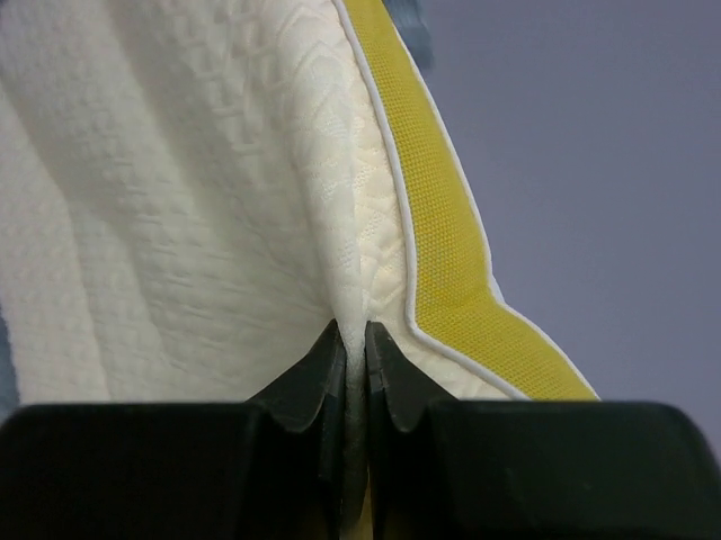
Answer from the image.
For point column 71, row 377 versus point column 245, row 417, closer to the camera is point column 245, row 417.
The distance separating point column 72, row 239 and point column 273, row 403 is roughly 21.9 centimetres.
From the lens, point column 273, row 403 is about 8.1 centimetres away.
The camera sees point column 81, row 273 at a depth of 24.0 centimetres.
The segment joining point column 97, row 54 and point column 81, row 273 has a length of 11.8 centimetres.
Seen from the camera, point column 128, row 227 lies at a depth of 23.0 centimetres.
